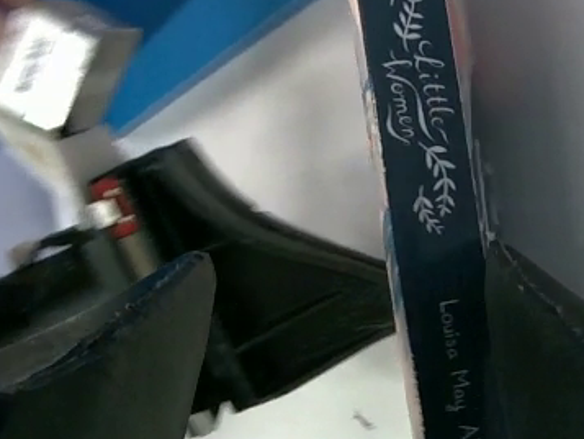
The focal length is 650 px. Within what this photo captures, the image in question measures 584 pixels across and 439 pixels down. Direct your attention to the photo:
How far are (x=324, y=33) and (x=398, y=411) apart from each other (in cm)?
19.0

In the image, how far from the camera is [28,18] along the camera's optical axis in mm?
218

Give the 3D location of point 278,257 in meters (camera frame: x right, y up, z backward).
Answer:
(-0.004, -0.013, -0.232)

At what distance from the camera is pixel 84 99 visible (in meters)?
0.23

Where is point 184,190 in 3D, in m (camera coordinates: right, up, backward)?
(-0.037, 0.010, -0.229)

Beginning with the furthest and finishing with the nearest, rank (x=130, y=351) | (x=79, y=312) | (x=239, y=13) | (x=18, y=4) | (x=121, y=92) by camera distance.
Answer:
(x=121, y=92), (x=239, y=13), (x=18, y=4), (x=79, y=312), (x=130, y=351)

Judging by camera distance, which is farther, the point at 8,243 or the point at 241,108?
the point at 8,243

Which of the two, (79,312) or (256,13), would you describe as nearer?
(79,312)

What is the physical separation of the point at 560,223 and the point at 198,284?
0.455 ft

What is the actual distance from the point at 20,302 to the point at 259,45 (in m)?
0.20

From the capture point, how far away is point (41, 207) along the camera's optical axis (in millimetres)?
860

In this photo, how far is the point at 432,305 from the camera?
0.458 feet

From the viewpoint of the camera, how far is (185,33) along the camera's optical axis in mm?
437

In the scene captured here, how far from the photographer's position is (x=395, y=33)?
13.8 centimetres

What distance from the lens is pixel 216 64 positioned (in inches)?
16.47

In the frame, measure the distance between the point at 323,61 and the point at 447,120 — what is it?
194 mm

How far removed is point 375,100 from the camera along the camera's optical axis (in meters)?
0.14

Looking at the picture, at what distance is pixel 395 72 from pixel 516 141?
0.354 feet

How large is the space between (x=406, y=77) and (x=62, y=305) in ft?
0.52

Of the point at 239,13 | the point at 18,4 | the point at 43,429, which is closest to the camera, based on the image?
the point at 43,429

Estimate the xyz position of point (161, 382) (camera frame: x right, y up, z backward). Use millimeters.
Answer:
(-22, -27, -115)

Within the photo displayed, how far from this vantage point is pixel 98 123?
9.69 inches

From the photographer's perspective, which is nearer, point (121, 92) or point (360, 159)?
point (360, 159)
